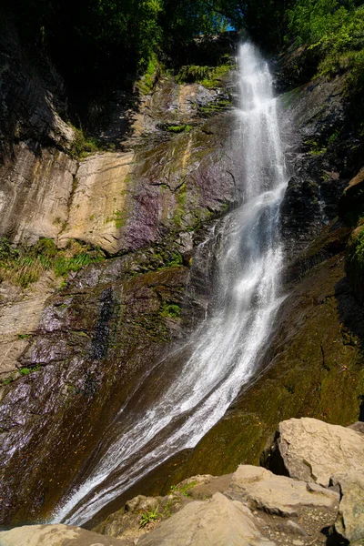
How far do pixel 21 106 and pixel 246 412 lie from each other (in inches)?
565

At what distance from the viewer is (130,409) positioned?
25.5ft

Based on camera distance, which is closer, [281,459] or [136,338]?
[281,459]

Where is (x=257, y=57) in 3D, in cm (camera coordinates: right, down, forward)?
(505, -1449, 2314)

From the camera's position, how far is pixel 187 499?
3.41m

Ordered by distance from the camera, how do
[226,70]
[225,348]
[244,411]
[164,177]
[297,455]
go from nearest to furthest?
[297,455] → [244,411] → [225,348] → [164,177] → [226,70]

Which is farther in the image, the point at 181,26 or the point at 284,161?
the point at 181,26

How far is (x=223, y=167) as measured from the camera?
49.2 ft

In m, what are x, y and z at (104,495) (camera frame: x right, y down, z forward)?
(-1.21, 3.45, 5.34)

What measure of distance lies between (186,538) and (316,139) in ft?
51.2

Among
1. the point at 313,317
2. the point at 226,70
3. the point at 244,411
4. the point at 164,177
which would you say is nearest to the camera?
the point at 244,411

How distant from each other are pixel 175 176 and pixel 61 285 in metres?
6.69

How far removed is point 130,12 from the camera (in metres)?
16.7

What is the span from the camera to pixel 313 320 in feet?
20.7

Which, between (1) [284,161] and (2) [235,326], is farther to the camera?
(1) [284,161]

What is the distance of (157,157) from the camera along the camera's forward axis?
52.0ft

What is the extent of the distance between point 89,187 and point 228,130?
739 centimetres

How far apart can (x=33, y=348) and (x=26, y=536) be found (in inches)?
289

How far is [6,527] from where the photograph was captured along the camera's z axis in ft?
19.6

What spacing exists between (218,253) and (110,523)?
930 cm

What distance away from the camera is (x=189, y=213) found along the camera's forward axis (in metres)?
13.8

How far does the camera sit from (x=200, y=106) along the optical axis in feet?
62.8

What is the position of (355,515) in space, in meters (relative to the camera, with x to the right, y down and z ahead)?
(0.96, 1.35, 1.91)
